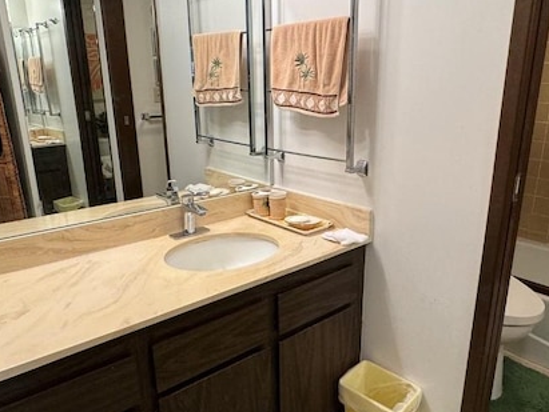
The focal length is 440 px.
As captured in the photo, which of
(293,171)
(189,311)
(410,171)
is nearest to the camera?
(189,311)

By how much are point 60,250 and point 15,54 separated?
0.59m

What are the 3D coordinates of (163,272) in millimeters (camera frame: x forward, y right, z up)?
(1352, -337, -206)

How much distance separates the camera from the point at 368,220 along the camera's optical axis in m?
1.58

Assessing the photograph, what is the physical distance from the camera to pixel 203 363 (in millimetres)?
1232

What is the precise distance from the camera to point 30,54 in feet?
4.31

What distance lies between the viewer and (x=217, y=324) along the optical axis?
1.23 meters

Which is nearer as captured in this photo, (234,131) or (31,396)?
(31,396)

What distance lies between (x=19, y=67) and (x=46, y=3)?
21 centimetres

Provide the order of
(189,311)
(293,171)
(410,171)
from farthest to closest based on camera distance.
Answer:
1. (293,171)
2. (410,171)
3. (189,311)

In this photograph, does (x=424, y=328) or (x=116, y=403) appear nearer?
(x=116, y=403)

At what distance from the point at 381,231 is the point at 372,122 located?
391mm

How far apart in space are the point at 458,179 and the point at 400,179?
8.1 inches

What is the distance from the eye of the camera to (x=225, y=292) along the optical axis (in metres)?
1.21

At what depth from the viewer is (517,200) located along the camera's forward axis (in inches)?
48.9

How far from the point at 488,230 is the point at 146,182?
3.90 feet

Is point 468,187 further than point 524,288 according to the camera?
No

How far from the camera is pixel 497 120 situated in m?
1.18

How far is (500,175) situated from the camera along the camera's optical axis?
1.20 meters

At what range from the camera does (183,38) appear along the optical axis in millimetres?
1706

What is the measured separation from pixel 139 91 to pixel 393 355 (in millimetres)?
1364

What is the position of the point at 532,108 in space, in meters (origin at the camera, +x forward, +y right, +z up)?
(1.17, 0.70, 0.27)

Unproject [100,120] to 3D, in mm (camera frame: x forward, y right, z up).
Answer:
(1520, -584, 287)
